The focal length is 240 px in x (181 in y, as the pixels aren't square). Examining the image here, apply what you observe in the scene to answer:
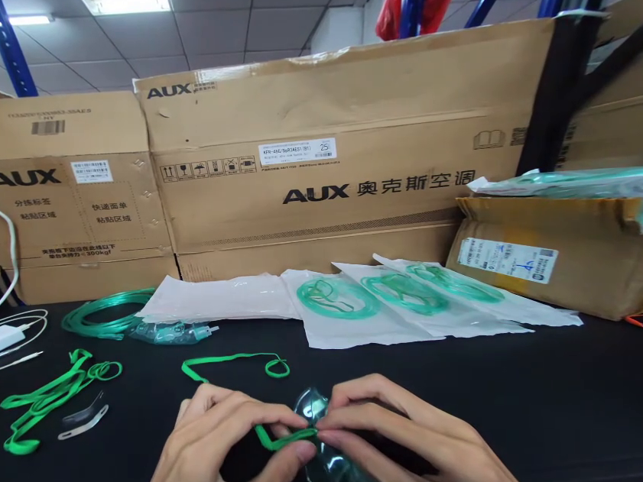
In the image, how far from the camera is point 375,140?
1.640 feet

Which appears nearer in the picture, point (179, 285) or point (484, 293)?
point (179, 285)

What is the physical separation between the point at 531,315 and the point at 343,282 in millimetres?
246

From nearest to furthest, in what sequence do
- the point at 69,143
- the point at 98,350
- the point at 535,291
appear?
the point at 98,350 → the point at 69,143 → the point at 535,291

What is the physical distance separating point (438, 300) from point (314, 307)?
0.21 meters

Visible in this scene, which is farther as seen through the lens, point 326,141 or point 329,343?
point 326,141

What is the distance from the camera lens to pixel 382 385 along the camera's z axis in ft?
0.65

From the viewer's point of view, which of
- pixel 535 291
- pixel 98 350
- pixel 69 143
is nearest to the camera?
pixel 98 350

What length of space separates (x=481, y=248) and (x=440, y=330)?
27.4 centimetres

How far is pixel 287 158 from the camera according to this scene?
17.77 inches

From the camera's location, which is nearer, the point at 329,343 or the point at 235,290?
the point at 329,343

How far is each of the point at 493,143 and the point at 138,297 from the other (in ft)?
2.61

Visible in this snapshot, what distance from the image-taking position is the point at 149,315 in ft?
1.01

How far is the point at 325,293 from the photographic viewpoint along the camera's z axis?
46.5cm

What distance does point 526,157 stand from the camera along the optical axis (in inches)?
24.42

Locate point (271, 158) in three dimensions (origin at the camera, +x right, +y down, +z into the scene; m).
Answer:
(-0.093, -0.204, 0.441)

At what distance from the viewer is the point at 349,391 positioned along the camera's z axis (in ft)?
0.66

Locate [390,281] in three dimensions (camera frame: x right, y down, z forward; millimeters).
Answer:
(121, 101, 522)

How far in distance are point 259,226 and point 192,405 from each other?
1.210 ft

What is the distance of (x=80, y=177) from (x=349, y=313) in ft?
1.86

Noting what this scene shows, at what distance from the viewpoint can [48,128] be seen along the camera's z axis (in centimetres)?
30.9

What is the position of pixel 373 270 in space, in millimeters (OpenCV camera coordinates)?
(101, 85, 583)

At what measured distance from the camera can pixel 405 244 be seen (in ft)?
2.04
